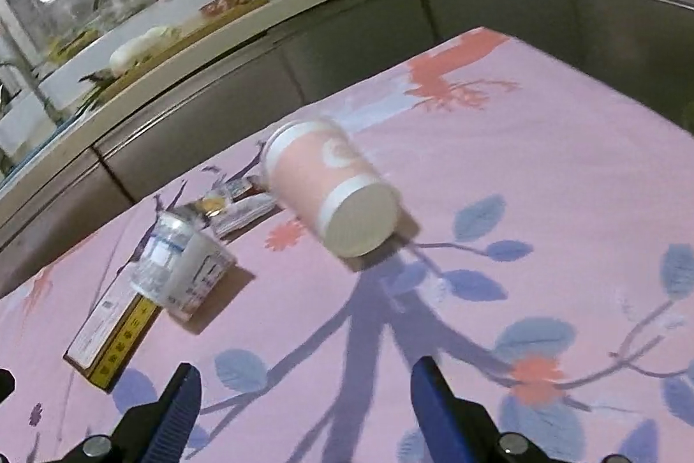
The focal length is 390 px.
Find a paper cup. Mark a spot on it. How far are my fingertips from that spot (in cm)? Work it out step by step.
Where the fingertips would meet: at (308, 378), depth: about 12.9 cm
Paper cup: at (314, 169), depth: about 22.8 cm
Forward = object depth - fingertip depth = 22.8 - 12.9 = 9.9 cm
Right of the fingertips: about 0.4 cm
Down from the fingertips: about -9.7 cm
Straight-line distance = sqrt(forward^2 + right^2 + down^2) = sqrt(9.9^2 + 0.4^2 + (-9.7)^2) = 13.9 cm
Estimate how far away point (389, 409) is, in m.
0.177
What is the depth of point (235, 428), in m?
0.206
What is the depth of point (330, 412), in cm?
18.9
